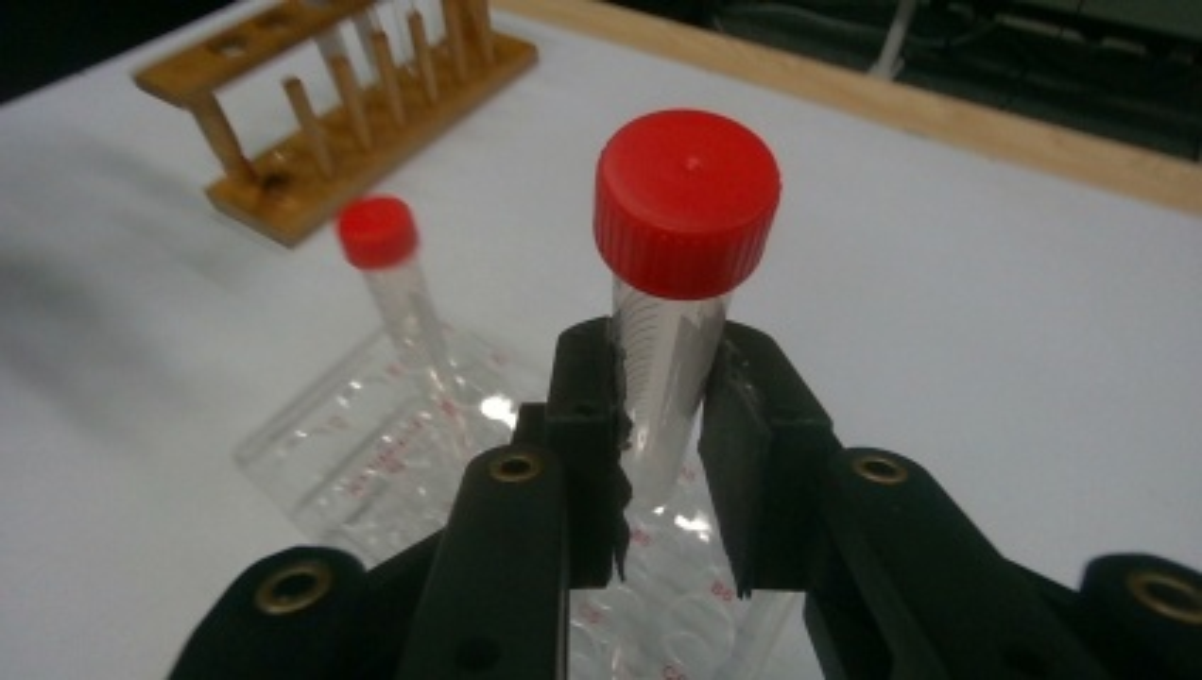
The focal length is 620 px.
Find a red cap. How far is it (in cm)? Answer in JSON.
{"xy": [664, 219], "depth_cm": 6.2}
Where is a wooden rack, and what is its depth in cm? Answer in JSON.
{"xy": [282, 191], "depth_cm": 34.7}
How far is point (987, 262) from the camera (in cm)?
33.1
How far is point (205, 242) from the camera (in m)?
0.34
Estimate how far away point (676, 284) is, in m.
0.07
